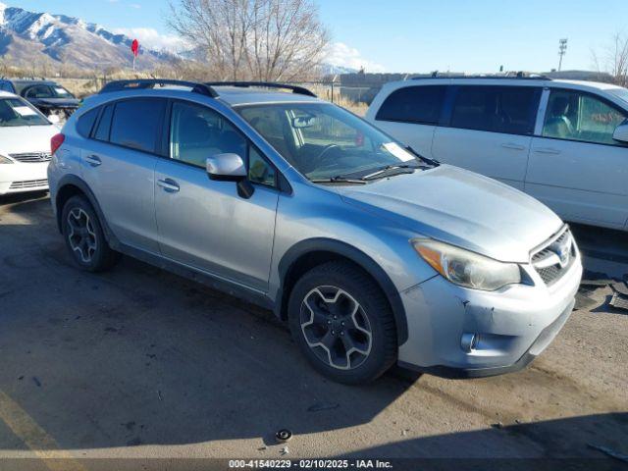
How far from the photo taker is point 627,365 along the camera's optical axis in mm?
3484

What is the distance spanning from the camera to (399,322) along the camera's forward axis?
111 inches

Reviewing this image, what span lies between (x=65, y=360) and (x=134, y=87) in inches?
96.6

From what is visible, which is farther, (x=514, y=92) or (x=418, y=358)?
(x=514, y=92)

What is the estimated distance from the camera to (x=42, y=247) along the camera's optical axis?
5.71 meters

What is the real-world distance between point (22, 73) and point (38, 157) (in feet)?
144

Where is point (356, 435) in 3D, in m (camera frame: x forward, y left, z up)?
(2.78, -0.23, -1.09)

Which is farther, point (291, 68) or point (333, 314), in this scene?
point (291, 68)

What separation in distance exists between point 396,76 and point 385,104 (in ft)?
112

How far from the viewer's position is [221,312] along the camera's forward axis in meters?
4.18

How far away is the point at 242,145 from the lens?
3.56 m

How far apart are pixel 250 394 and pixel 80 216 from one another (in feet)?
9.22

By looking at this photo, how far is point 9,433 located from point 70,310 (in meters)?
1.52

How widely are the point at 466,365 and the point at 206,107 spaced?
8.41ft

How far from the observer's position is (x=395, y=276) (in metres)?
2.79

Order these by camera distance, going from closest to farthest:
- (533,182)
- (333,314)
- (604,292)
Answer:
(333,314) → (604,292) → (533,182)

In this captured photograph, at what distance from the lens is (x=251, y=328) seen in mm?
3930

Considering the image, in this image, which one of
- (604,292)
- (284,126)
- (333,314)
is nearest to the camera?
(333,314)

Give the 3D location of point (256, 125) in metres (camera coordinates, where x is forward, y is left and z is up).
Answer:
(3.61, 0.41, 0.79)

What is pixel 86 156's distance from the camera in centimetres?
462

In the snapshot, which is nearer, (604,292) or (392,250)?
(392,250)

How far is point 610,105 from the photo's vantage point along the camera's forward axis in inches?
222

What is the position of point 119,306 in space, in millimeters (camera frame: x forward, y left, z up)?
(4262, 1637, -598)
